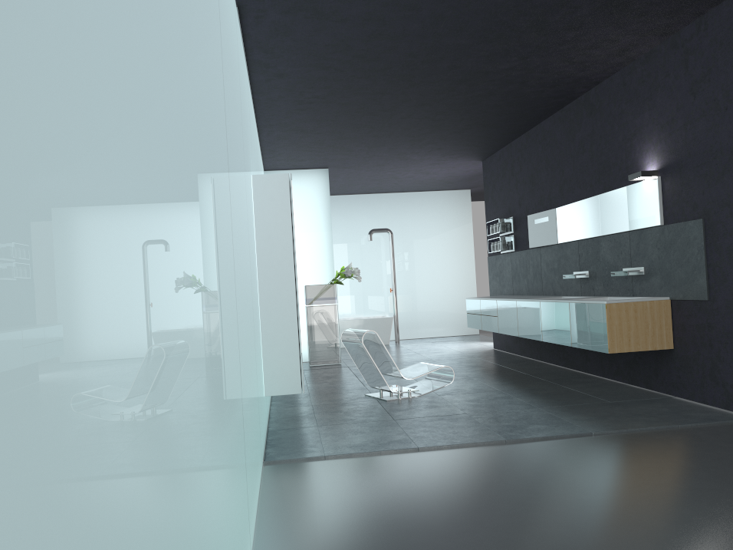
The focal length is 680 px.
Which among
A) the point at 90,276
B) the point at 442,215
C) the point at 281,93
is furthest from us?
the point at 442,215

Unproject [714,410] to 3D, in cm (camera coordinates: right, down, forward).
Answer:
(337, 131, 659)

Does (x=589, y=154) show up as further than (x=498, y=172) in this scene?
No

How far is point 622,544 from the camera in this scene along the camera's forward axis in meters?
3.49

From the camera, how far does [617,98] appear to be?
8247mm

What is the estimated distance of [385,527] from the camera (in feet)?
12.9

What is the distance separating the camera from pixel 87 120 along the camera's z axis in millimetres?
931

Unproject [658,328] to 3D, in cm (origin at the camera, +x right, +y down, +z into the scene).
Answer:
(313, 58, 730)

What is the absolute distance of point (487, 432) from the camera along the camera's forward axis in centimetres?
618

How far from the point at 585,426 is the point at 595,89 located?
4.67 meters

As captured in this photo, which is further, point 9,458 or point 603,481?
point 603,481

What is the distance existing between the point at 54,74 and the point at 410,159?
40.8ft

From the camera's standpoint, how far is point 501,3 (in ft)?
19.6

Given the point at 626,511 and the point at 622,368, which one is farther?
the point at 622,368

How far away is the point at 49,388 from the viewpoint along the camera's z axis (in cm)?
72

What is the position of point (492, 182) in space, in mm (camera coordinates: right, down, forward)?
(2439, -1779, 13190)

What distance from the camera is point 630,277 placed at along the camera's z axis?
8123mm

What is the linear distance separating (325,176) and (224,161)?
33.3 feet

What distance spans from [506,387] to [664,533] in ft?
16.6

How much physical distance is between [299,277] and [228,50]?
30.2 feet

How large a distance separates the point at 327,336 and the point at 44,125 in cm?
1184

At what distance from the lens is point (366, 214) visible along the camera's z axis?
17.3 m

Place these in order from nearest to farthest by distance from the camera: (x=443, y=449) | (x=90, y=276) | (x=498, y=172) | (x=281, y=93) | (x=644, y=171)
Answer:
(x=90, y=276) < (x=443, y=449) < (x=644, y=171) < (x=281, y=93) < (x=498, y=172)
